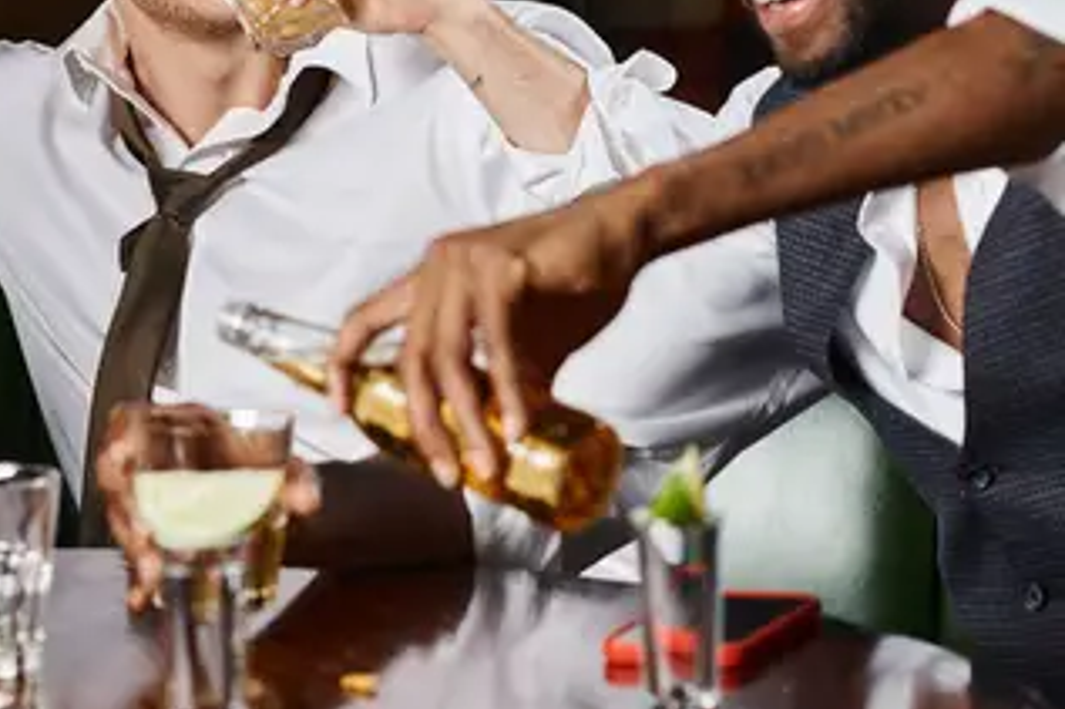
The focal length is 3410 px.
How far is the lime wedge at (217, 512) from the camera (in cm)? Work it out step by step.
Edges: (134, 509), (276, 505)
Physical span across the line of sight ≈ 7.6 cm
Apparent span = sqrt((276 - 134)^2 + (509 - 505)^2) = 142 px
Distance = focal length * physical span / apparent span = 3410 * 7.6 / 142 = 182.5 cm
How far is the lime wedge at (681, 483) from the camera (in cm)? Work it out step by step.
Edges: (688, 448), (688, 526)
Physical span across the line of sight ≈ 4.1 cm
Apparent span = 526 - 448 = 78 px
Distance = focal length * physical span / apparent span = 3410 * 4.1 / 78 = 179.2 cm
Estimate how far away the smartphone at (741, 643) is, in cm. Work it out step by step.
Edges: (603, 677), (821, 611)
Physical span across the line of sight ≈ 13.2 cm
Apparent span = sqrt((821 - 603)^2 + (677 - 611)^2) = 228 px
Distance = focal length * physical span / apparent span = 3410 * 13.2 / 228 = 197.4 cm
